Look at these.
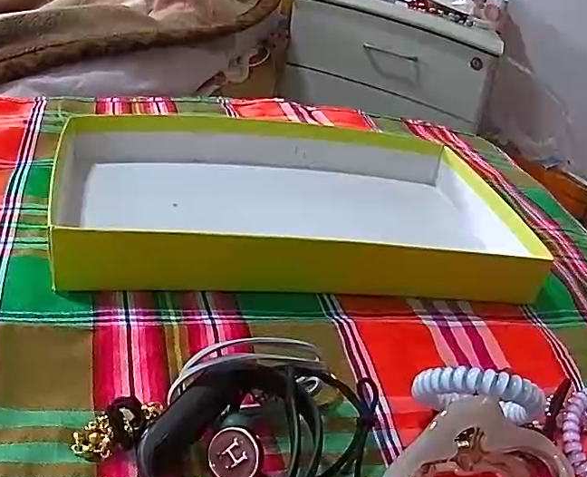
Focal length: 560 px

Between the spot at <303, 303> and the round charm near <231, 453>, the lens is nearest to the round charm near <231, 453>.
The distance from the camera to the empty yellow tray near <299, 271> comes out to 0.26 m.
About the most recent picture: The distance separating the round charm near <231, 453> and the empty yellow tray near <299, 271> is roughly 0.11 m.
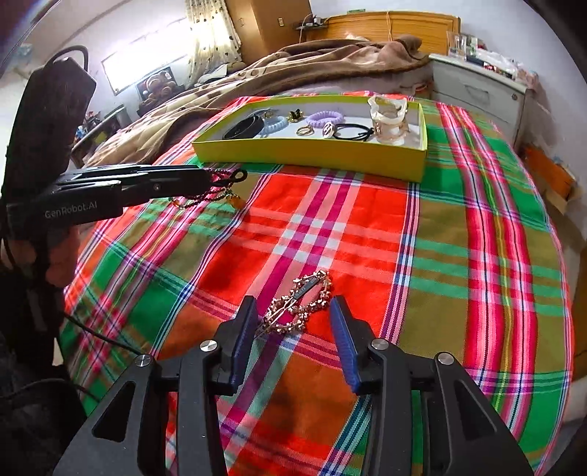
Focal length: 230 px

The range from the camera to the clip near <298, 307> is 0.13 m.
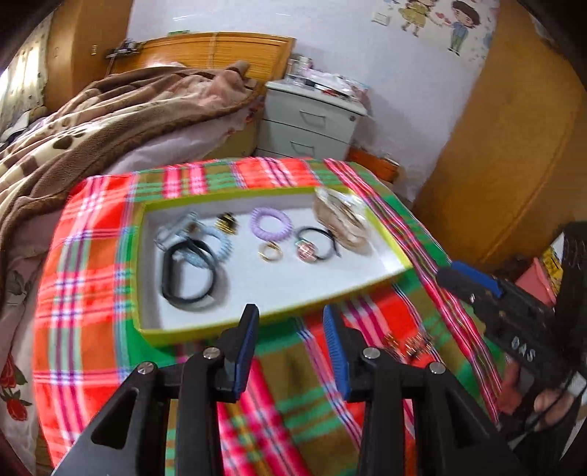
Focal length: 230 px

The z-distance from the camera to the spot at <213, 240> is 0.23 m.
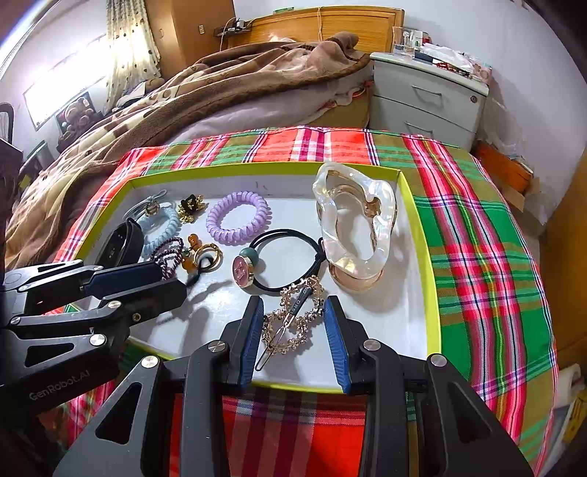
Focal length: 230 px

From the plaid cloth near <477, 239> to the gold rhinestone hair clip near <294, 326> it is 0.17 m.
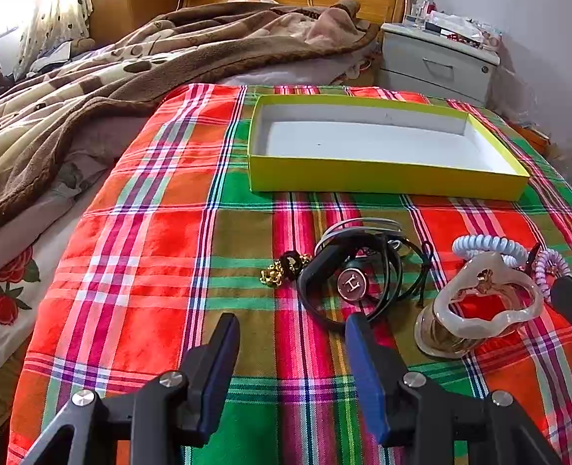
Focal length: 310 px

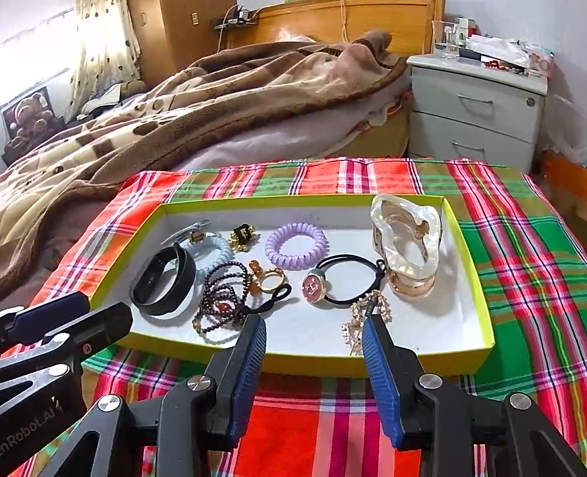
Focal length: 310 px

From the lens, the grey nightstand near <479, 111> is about 0.66 m away.
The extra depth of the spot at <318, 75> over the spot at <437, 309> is 0.75 m.
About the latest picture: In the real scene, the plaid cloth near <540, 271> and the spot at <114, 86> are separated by 2.67 m, point to point.
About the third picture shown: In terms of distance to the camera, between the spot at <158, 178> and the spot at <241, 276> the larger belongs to the spot at <158, 178>.
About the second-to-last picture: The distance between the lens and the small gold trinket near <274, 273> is 0.19 m.
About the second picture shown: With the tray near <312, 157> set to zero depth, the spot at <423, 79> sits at 0.42 m.
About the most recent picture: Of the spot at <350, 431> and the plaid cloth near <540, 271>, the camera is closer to the spot at <350, 431>.
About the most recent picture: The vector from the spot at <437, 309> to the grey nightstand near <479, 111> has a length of 0.72 m.
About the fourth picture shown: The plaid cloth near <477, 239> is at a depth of 0.14 m.
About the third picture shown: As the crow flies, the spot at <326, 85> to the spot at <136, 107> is 0.80 m.
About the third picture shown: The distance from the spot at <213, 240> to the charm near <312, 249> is 0.11 m.
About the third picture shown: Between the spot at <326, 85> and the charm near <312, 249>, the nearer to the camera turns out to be the charm near <312, 249>.
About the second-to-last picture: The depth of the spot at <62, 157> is 0.36 m.
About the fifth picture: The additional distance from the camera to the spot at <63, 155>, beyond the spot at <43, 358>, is 0.23 m.
